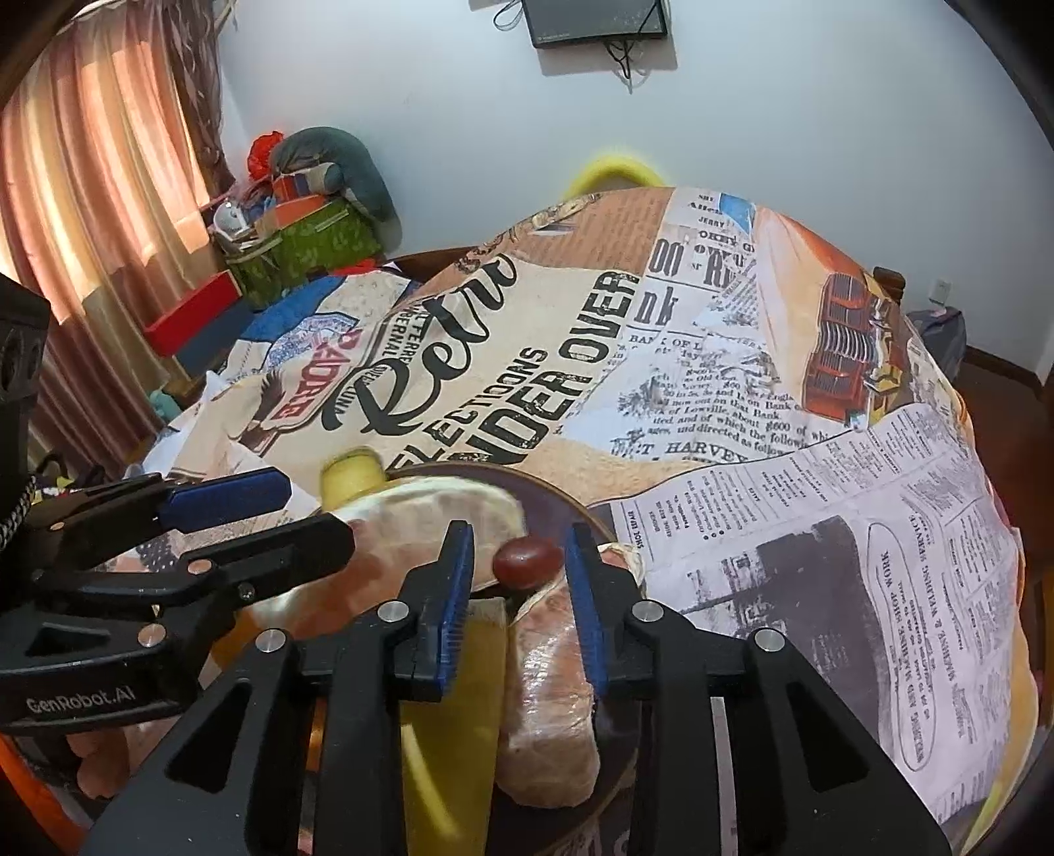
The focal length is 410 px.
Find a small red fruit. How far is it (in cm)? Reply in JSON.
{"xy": [527, 558], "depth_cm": 14.8}
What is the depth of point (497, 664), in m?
0.110
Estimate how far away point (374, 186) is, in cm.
126.4
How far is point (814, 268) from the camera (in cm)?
32.6
